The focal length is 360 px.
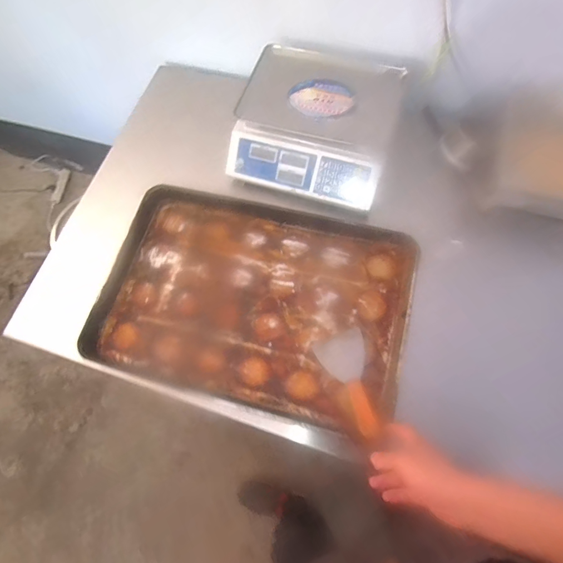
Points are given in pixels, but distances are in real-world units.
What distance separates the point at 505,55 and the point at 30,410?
206.5 centimetres

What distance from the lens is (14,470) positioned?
58.82 inches

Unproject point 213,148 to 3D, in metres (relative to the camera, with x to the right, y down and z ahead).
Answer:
(-0.174, -0.340, 0.913)

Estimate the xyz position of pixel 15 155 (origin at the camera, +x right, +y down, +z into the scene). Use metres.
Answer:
(-1.474, -0.699, 1.979)

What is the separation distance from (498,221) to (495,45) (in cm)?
35.9

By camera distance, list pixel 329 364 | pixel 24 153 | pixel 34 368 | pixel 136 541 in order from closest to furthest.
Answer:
1. pixel 329 364
2. pixel 136 541
3. pixel 34 368
4. pixel 24 153

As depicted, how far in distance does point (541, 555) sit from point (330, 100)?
81.4 cm

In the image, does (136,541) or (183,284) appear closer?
(183,284)

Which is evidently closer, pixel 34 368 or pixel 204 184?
pixel 204 184

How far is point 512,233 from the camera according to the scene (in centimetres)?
77.4

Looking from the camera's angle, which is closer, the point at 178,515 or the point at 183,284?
the point at 183,284

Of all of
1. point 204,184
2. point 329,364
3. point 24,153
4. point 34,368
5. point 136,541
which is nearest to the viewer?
point 329,364

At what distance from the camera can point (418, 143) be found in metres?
0.842

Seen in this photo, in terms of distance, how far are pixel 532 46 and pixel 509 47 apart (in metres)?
0.045

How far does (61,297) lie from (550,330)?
109.8 cm

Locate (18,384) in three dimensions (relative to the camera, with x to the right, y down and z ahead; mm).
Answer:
(-1201, 470, 1626)

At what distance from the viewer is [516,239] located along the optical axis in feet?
2.528

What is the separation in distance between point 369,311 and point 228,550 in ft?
3.635

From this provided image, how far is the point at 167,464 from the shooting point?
143.9 cm

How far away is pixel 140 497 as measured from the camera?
4.688ft

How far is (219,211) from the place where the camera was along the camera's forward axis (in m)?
0.813

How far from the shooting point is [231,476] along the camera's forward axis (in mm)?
1322

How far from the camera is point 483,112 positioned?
0.850 m
